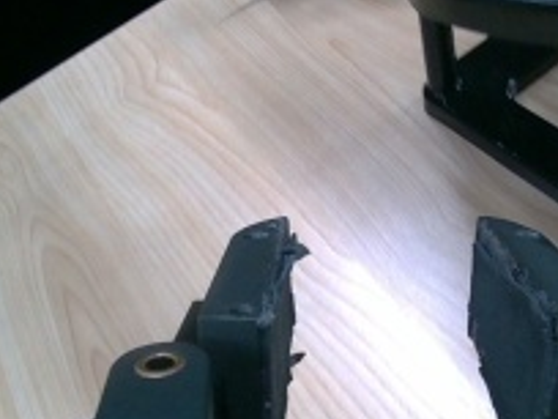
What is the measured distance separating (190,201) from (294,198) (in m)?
0.065

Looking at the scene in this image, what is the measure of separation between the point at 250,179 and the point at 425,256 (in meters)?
0.117

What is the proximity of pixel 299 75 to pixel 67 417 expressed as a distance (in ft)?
0.793

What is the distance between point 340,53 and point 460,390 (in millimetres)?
238

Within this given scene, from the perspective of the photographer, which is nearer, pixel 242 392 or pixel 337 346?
pixel 242 392

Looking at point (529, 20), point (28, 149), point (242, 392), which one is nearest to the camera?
point (242, 392)

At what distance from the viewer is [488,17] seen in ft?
0.708

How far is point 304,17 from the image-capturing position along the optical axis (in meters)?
0.428

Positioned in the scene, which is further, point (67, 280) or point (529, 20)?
point (67, 280)

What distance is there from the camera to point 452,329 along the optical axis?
0.254 metres

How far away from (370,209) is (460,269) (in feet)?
0.196

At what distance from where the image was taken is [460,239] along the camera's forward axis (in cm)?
28.0

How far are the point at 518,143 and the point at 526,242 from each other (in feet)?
0.718

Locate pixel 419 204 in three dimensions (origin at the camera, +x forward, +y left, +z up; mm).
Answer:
(300, -73, 3)

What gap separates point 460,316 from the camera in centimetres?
25.6

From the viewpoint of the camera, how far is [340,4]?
0.424 meters

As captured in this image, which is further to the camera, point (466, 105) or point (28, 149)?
point (28, 149)

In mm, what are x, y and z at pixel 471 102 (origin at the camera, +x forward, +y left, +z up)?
(313, -104, 57)

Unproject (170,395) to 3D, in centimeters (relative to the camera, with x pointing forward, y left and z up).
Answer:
(6.4, 1.1, -2.0)

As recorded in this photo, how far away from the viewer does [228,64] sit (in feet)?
1.385

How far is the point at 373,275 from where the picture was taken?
28.4 centimetres

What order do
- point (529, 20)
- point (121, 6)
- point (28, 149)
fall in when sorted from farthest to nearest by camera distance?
1. point (121, 6)
2. point (28, 149)
3. point (529, 20)

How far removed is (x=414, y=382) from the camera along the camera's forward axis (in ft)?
0.806
